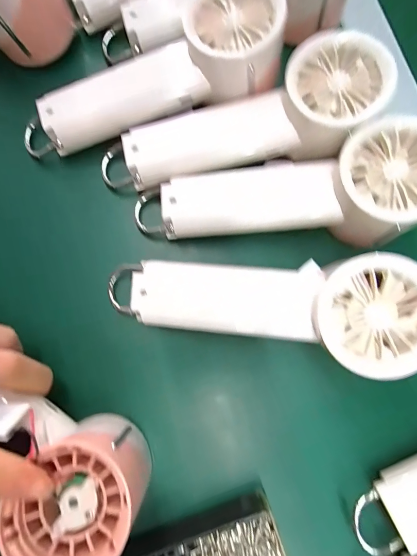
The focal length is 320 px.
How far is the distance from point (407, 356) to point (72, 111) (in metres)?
0.253

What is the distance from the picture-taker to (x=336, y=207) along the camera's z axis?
197 millimetres

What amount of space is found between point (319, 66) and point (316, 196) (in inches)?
3.16

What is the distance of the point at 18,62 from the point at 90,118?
0.090 m

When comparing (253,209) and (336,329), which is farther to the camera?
(253,209)

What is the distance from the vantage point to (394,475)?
7.65 inches

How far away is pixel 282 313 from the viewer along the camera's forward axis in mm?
192

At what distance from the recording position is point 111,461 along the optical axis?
6.31 inches

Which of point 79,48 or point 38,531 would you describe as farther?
point 79,48

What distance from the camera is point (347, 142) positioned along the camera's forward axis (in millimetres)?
183

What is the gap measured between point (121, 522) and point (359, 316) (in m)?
0.158

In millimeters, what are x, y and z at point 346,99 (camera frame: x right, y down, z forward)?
(83, -108, 190)

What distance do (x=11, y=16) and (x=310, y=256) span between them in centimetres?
27.0

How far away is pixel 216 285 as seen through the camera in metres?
0.198

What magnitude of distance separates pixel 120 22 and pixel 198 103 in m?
0.097

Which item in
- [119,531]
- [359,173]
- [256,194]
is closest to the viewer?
[119,531]

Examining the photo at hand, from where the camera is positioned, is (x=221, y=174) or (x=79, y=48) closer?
(x=221, y=174)

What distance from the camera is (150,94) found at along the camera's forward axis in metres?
0.212

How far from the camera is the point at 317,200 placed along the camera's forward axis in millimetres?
201

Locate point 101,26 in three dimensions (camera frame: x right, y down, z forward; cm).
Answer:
(-8.3, -19.7, 24.7)

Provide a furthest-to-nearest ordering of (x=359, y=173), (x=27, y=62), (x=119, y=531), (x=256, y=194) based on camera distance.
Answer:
(x=27, y=62) → (x=256, y=194) → (x=359, y=173) → (x=119, y=531)

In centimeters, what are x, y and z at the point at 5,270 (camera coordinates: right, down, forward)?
(-32.3, -1.2, 50.4)

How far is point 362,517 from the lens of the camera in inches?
7.45
